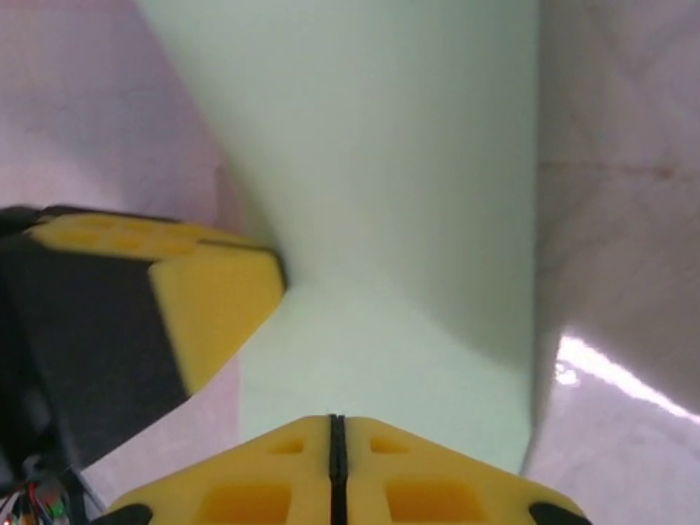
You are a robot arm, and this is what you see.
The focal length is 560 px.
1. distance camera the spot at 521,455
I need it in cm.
12.2 cm from the camera.
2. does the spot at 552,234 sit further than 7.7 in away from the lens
No.
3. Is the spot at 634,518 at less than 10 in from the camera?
Yes.
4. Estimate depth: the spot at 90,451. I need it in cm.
The spot at 90,451 sits about 13.5 cm away.
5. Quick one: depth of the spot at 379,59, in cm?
It's roughly 11.8 cm from the lens.
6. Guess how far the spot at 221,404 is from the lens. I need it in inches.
It's roughly 8.2 in from the lens.
